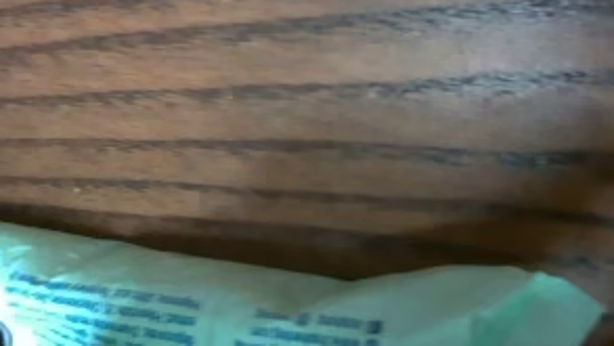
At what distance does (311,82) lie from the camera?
0.336 feet

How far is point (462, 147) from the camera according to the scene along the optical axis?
0.314ft

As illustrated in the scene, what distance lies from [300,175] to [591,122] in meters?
0.04

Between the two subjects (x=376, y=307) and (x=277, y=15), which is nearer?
(x=376, y=307)

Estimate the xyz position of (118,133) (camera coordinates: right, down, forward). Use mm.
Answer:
(-33, -7, 119)

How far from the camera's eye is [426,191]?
9.9 cm

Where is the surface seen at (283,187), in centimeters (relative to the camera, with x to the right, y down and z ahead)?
(-0.4, 0.3, 10.9)

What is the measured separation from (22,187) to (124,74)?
3.6cm

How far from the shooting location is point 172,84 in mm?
112

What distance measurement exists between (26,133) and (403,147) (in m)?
0.07

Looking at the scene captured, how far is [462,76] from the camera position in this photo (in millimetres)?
93

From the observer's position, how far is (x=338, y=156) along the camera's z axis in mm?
104

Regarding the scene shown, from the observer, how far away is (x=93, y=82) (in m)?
0.12

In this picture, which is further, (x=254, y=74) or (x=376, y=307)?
(x=254, y=74)

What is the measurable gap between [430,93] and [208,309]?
4.2 cm

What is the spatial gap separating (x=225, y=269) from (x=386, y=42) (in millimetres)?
43

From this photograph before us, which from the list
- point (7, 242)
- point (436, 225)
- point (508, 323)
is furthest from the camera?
point (7, 242)

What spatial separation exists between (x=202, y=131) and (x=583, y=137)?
0.06 m

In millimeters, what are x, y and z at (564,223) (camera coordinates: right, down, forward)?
(35, 7, 93)

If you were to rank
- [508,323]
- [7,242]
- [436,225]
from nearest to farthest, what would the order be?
[508,323] < [436,225] < [7,242]

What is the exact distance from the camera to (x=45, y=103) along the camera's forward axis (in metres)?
0.12

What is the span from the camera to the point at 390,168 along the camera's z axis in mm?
101
